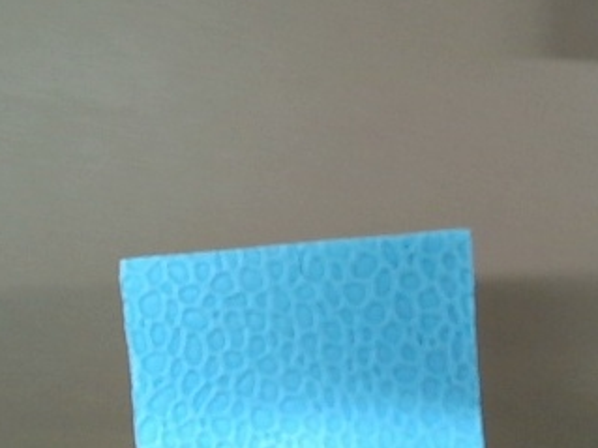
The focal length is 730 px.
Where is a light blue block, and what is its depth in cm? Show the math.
Location: (308, 383)
Edge pixels: (138, 442), (478, 414)
Span in pixels = √((478 − 138)² + (442 − 414)²) = 341 px
Physical span ≈ 5.6 cm
Distance = focal length × physical span / span in pixels = 730 × 5.6 / 341 = 12.0 cm
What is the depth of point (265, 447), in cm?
11.8
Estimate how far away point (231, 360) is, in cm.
11.7
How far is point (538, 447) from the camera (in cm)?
34.1
